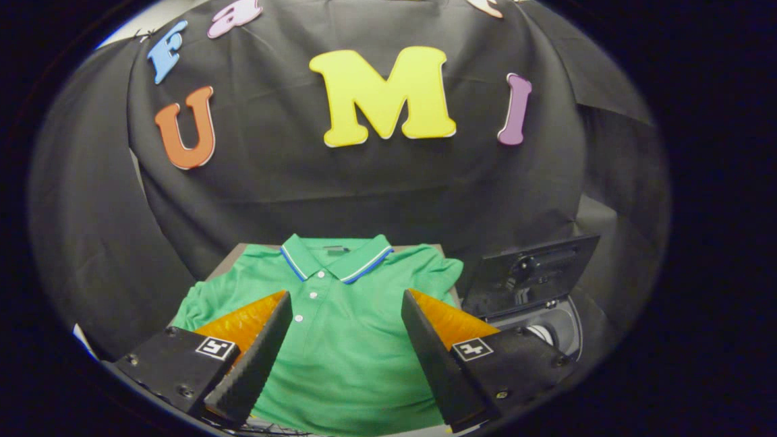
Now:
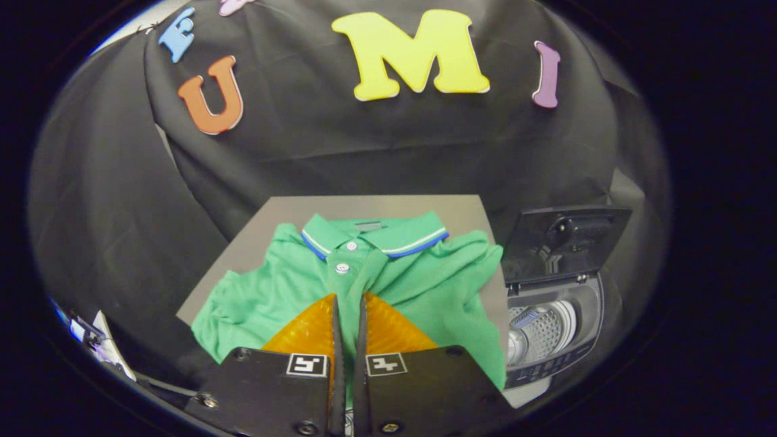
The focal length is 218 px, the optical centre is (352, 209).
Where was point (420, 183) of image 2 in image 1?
[384, 228]
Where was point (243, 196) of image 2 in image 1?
[210, 235]
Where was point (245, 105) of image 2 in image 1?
[217, 143]
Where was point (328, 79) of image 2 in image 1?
[300, 122]
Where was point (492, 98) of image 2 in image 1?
[458, 140]
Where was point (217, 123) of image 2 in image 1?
[189, 157]
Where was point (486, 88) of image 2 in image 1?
[452, 132]
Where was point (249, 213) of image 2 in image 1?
[216, 253]
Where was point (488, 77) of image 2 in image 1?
[455, 120]
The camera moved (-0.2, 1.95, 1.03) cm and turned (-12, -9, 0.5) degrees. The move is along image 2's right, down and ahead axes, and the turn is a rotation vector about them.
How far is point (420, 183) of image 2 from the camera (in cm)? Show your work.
Same point in image 1: (384, 228)
Lens distortion: small
With the camera's turn undone = (384, 228) rotated by (12, 9, -0.5) degrees = (420, 181)
Parallax in y = 181 - 183 = -2 px, too small to triangulate
Depth by eye: about 66.1 cm
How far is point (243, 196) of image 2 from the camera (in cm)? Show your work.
Same point in image 1: (210, 235)
Lens distortion: too large to triangulate
Depth by eye: about 78.5 cm
